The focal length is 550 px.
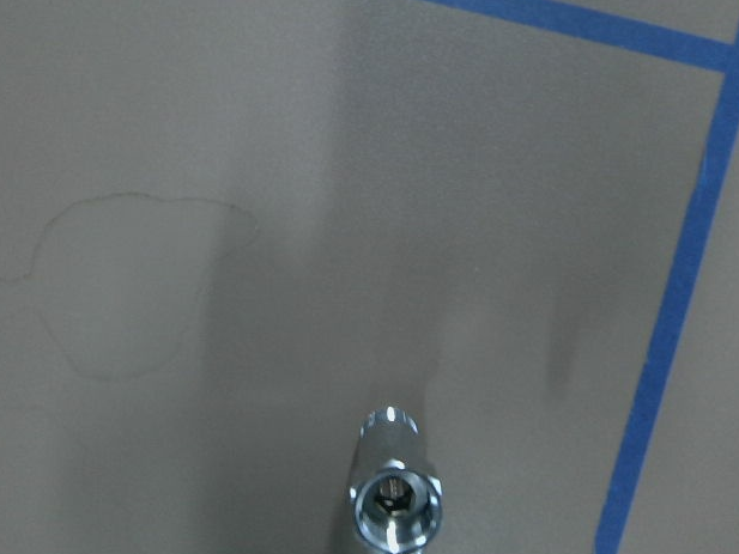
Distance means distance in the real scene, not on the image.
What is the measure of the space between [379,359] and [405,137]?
8.0cm

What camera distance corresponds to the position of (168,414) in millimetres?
205

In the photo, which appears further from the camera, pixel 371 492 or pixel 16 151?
pixel 16 151

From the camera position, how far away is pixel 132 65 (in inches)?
7.54

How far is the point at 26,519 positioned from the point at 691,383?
254mm

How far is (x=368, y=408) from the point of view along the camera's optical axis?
0.204m

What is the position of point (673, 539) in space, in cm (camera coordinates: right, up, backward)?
(11.5, -10.0, -20.9)

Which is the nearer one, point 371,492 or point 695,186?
point 371,492

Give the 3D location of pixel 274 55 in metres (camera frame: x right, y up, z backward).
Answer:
(-0.033, 0.077, -0.191)

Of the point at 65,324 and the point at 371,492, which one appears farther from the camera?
the point at 65,324

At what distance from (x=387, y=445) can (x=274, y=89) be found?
4.93 inches

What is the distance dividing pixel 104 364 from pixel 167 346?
0.024 metres

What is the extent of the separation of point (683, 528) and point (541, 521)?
5.4cm

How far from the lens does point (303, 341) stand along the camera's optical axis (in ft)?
0.662

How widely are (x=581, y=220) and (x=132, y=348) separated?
0.169m

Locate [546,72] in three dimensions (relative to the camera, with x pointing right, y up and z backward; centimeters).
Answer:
(6.2, 7.1, -19.1)

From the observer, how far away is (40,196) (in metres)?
0.197

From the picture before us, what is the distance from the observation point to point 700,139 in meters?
0.193

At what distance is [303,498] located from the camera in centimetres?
20.8

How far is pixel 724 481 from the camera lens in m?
0.206

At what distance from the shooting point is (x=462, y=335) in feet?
0.660
